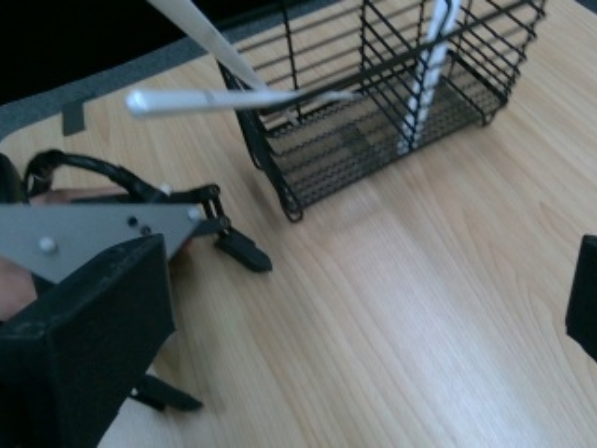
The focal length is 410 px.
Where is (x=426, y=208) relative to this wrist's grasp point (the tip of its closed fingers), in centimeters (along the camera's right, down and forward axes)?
(8.2, -1.9, 19.8)

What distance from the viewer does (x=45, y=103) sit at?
4.812 ft

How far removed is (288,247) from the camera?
1.019 feet

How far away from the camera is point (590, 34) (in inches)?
14.95

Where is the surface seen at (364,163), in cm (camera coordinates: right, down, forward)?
(5.6, -5.0, 33.5)

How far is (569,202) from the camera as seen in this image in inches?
11.49

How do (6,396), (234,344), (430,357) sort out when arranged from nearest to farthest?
1. (6,396)
2. (430,357)
3. (234,344)

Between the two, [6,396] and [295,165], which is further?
[295,165]

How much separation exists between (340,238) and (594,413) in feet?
0.632

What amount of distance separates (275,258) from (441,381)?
142 millimetres

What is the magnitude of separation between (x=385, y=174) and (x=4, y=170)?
0.319 meters

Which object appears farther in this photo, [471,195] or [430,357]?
[471,195]

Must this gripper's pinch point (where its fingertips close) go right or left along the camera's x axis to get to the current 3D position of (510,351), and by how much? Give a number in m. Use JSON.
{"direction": "right", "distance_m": 0.117}

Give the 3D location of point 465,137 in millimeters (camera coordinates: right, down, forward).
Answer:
(144, -75, 337)

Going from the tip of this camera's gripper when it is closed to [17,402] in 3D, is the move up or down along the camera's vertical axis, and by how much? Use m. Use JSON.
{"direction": "down", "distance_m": 0.017}

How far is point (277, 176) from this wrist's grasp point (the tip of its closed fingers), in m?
0.158

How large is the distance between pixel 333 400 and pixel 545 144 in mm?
265

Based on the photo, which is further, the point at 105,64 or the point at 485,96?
the point at 105,64

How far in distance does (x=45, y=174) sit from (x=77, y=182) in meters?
0.162

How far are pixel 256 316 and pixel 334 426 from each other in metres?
0.089

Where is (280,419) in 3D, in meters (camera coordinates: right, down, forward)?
(-0.010, 0.120, 0.251)

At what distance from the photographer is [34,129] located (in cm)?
41.9

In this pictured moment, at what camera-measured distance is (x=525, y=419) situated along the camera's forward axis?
0.228m

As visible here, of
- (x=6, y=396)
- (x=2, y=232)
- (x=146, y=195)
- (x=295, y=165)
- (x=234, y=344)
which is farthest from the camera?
(x=295, y=165)

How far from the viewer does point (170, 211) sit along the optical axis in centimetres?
19.8

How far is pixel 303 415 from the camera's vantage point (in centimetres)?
25.0

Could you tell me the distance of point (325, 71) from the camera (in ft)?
1.321
